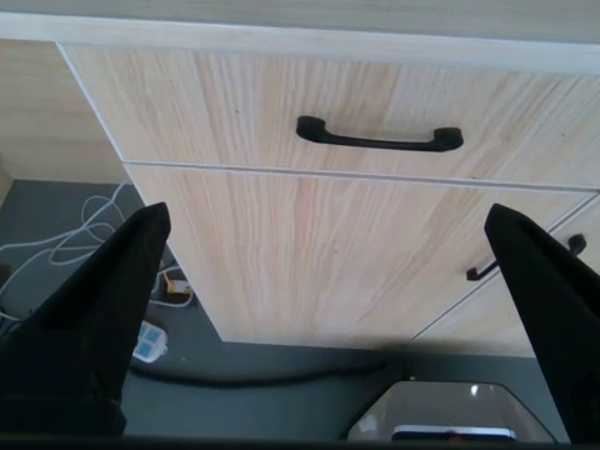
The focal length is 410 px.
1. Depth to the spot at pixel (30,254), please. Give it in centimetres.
108.5 centimetres
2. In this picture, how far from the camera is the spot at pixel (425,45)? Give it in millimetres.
249 millimetres
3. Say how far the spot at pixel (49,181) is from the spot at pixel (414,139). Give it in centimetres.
116.9 centimetres
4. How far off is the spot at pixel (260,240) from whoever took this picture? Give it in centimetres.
50.2 centimetres
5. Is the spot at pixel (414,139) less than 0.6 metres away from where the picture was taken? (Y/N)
Y
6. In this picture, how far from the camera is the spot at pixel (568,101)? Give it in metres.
0.284 metres
